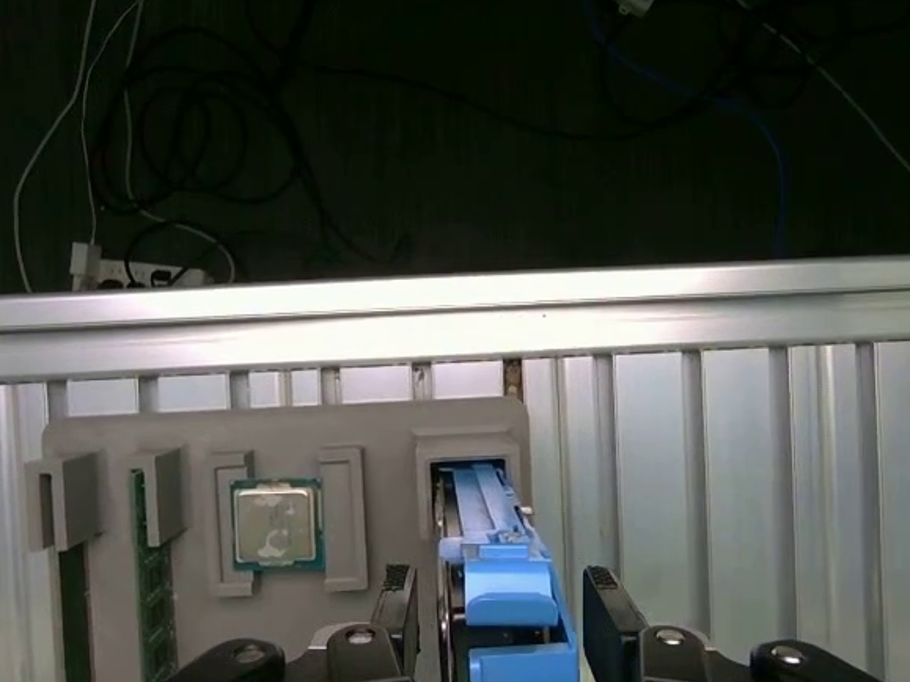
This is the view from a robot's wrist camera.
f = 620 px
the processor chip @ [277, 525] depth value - 25.1 centimetres
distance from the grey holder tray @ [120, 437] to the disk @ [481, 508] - 17.1 centimetres
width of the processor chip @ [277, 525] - 3.6 centimetres
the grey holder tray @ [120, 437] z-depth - 26.1 centimetres
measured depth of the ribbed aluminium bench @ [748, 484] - 27.7 centimetres
